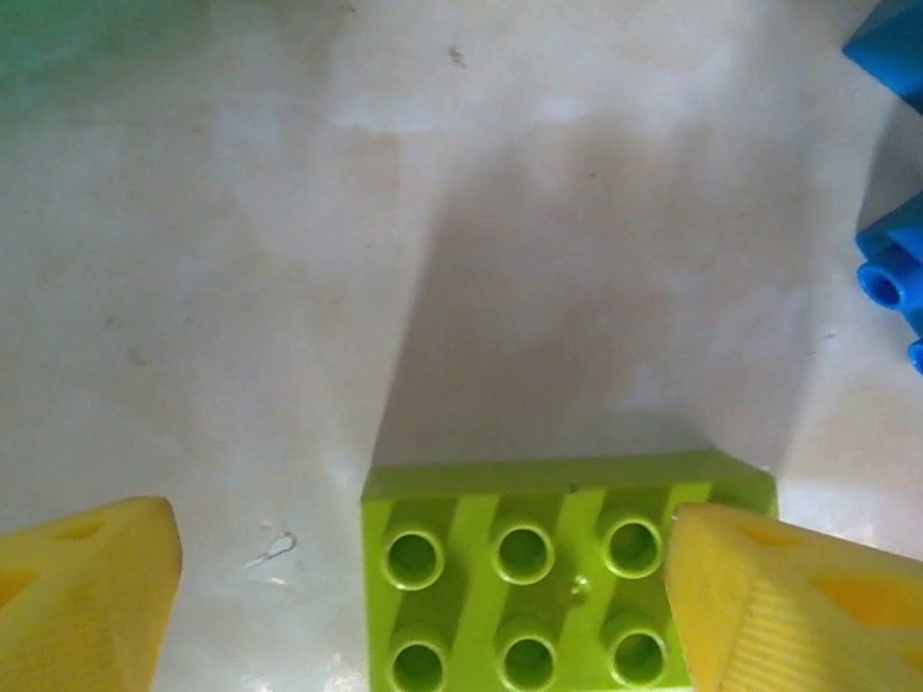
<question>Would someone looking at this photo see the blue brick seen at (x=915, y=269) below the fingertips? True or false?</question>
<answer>False.</answer>
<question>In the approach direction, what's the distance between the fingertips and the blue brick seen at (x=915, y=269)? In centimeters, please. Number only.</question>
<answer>2.8</answer>
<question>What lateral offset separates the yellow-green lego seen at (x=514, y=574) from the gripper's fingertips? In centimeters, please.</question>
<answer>right 1.3</answer>
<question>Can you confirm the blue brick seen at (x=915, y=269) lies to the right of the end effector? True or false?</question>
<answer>True.</answer>
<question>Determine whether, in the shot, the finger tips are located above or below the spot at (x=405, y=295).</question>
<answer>Below.</answer>
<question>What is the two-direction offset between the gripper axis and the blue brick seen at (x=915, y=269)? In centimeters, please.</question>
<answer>right 7.9 / up 2.9</answer>
